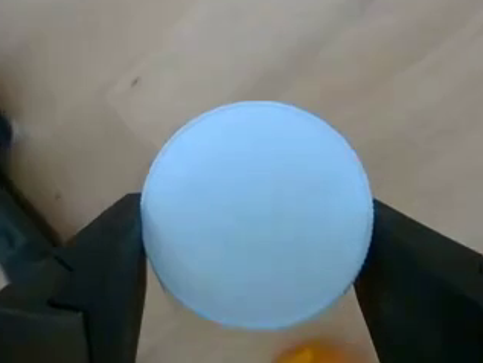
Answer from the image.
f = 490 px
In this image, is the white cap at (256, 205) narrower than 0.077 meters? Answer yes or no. Yes.
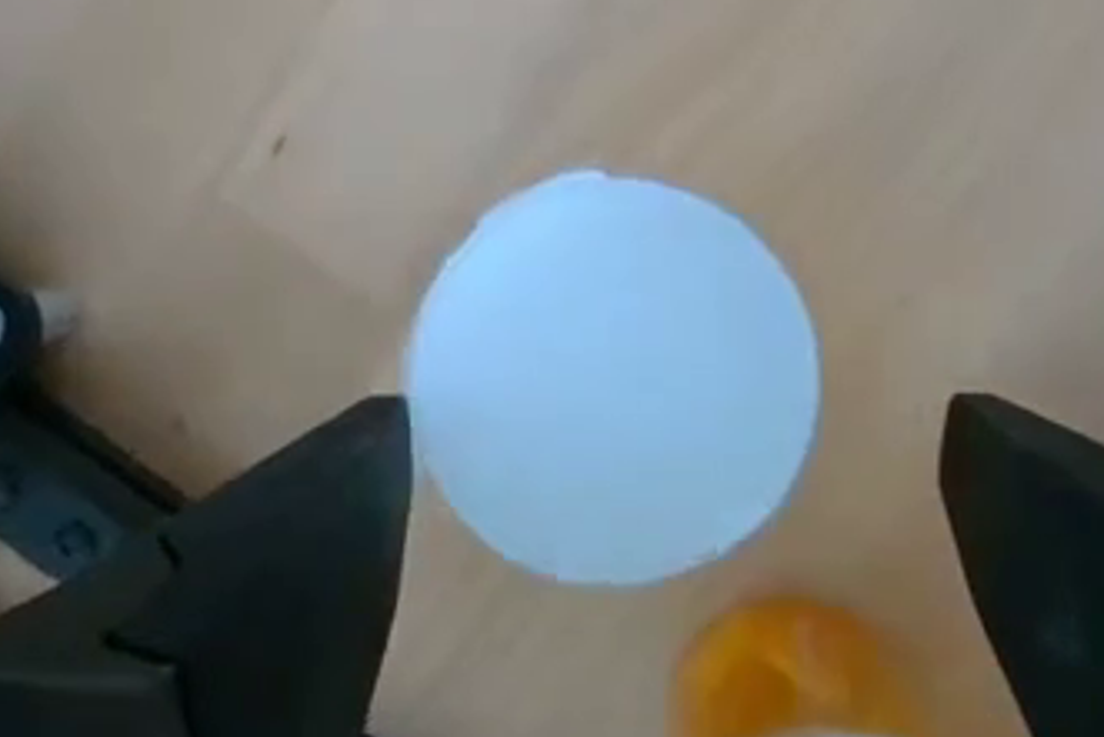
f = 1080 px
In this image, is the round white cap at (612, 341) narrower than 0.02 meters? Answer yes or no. No.
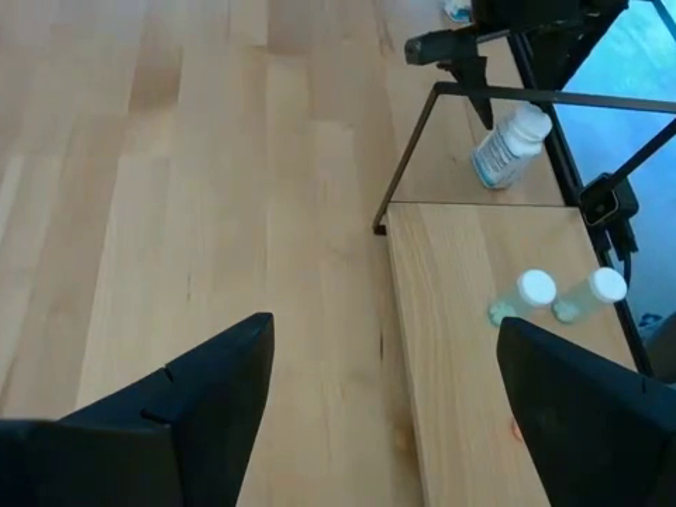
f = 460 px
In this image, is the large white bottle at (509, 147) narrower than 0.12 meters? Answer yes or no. Yes.
